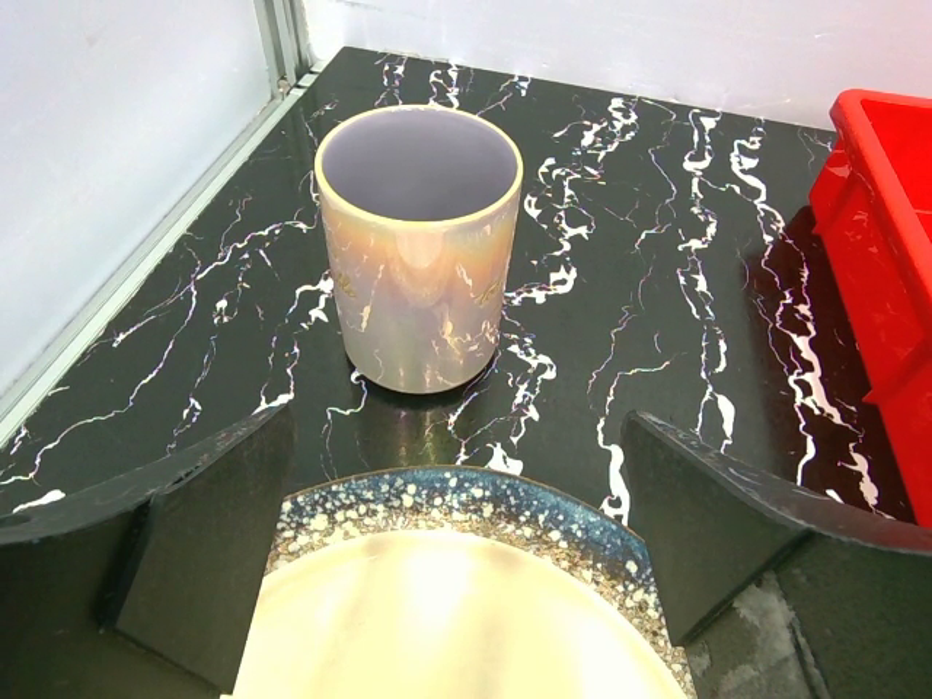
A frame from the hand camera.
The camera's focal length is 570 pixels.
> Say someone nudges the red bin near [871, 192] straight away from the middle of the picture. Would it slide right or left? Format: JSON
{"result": "right"}
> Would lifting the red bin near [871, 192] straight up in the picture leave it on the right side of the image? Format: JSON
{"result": "yes"}
